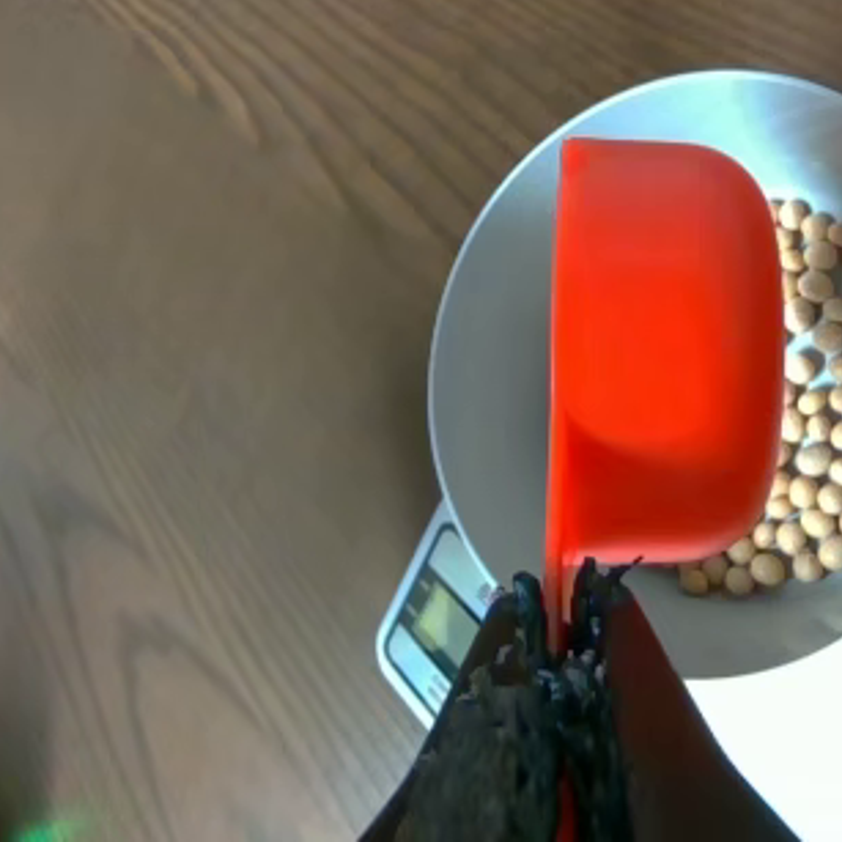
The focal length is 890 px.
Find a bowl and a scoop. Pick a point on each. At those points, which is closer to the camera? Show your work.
Bowl: pixel (815, 146), depth: about 17.6 cm
Scoop: pixel (665, 248), depth: about 9.9 cm
Comparison: 9.9 < 17.6
Answer: scoop
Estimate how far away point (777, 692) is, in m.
0.211
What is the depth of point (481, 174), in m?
0.319
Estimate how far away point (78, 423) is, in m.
0.442
